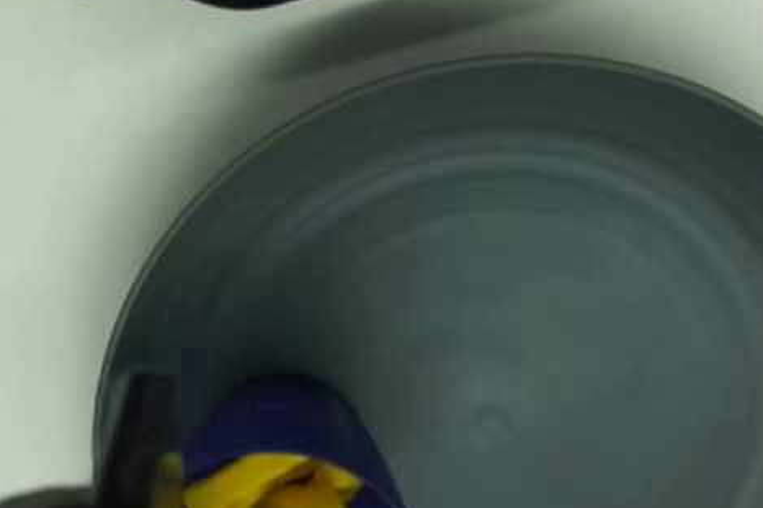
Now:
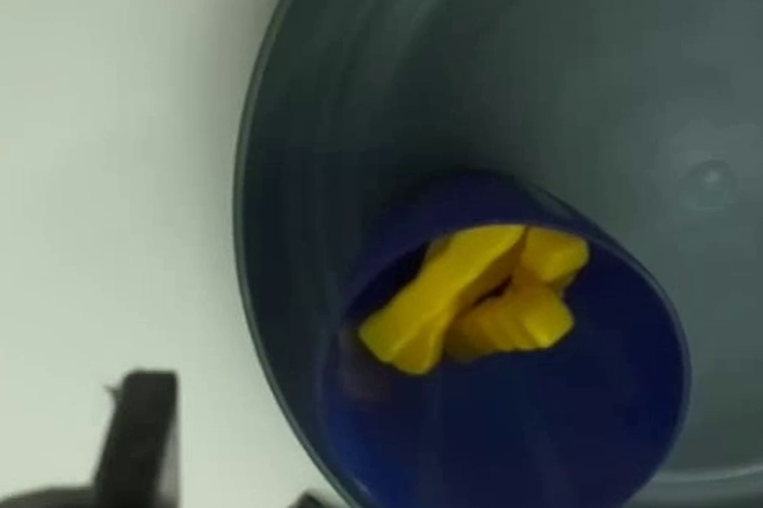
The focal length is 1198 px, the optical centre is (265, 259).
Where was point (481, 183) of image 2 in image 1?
[307, 392]
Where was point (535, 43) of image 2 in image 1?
[371, 287]
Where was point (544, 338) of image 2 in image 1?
out of view
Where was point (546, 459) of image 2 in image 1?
out of view
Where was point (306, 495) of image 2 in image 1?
out of view
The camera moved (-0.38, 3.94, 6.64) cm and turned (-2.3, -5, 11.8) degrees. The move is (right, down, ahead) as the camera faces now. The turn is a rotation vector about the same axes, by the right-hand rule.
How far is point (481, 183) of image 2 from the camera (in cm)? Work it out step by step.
Match in image 1: (307, 392)
Lens distortion: small
With the camera's turn undone = (307, 392) rotated by (2.3, 5, -11.8) degrees = (433, 322)
Shift in y = 322 - 183 = 139 px
Pixels from centre = 322 - 259 = 63 px
Depth = (focal length * move down - pixels from centre * move ahead) / shift = (1198 * 3.94 - 63 * 6.64) / 139 = (4720.12 - 418.32) / 139 = 4301.8 / 139 = 30.9 cm
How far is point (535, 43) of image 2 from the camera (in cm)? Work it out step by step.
Match in image 1: (371, 287)
Lens distortion: small
With the camera's turn undone = (371, 287) rotated by (2.3, 5, -11.8) degrees = (475, 206)
Shift in y = 206 - 43 = 163 px
Pixels from centre = 206 - 259 = -53 px
Depth = (focal length * move down - pixels from centre * move ahead) / shift = (1198 * 3.94 - (-53) * 6.64) / 163 = (4720.12 - (-351.92)) / 163 = 5072.04 / 163 = 31.1 cm
